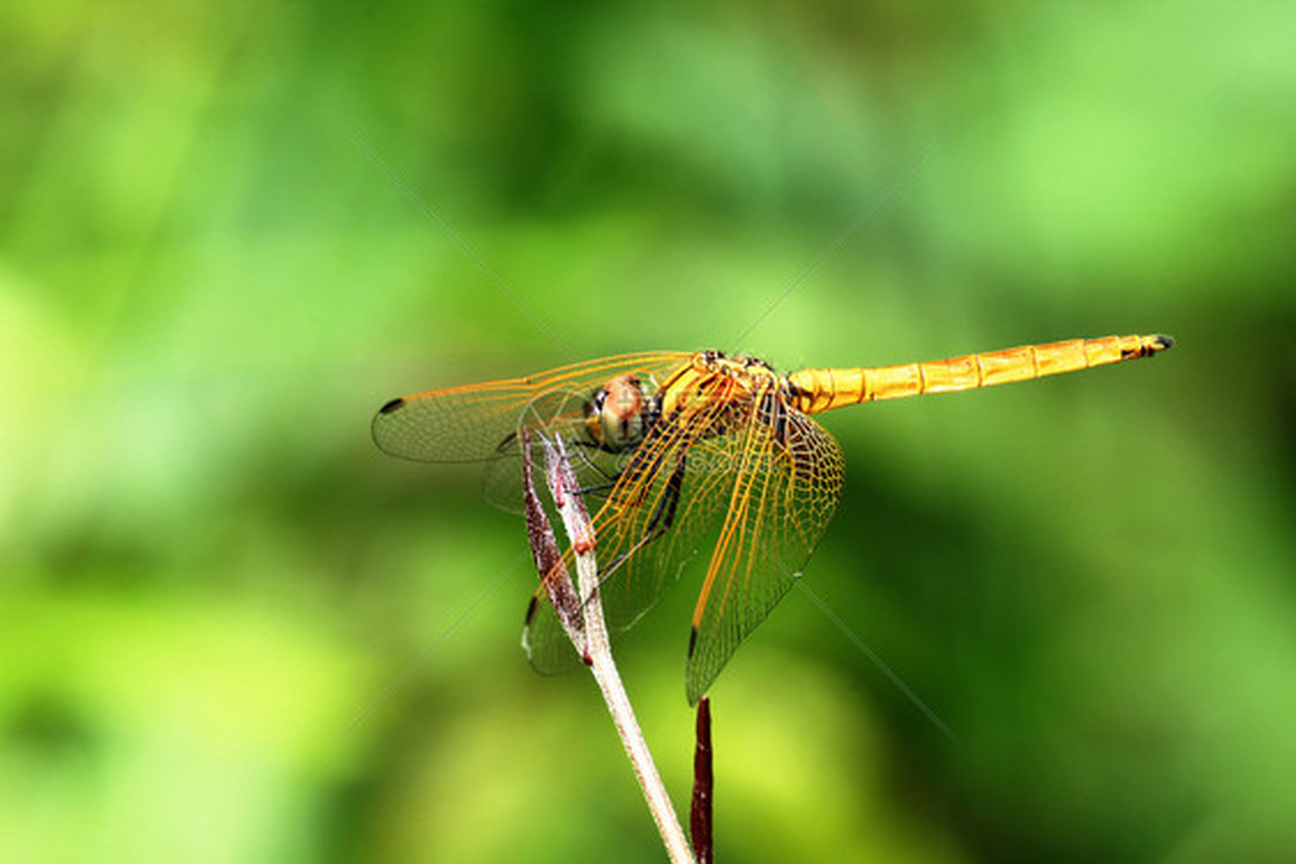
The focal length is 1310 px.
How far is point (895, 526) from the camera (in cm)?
8.8
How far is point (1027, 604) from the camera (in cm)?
8.8
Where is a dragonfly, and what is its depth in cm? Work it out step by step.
Location: (690, 466)
Edge pixels: (379, 445), (1168, 342)
Size in the image = sqrt((1168 - 379)**2 + (445 - 342)**2) = 796 px
Physical size ~ 4.8 cm
Depth = focal length * physical size / size in the image = 1310 * 4.8 / 796 = 7.9 cm
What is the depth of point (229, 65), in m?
0.097
